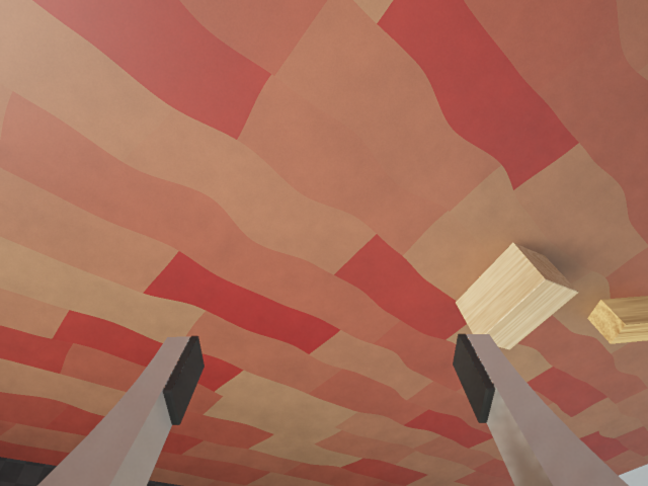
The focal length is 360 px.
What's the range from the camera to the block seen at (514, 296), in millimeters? 299 millimeters.
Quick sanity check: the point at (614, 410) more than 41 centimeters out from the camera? Yes.
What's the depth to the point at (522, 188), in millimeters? 283 millimeters.
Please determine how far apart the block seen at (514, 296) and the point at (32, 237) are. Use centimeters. 37.2 centimeters.
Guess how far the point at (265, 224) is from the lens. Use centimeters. 27.4 centimeters.
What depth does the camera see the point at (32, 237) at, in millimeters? 258 millimeters.
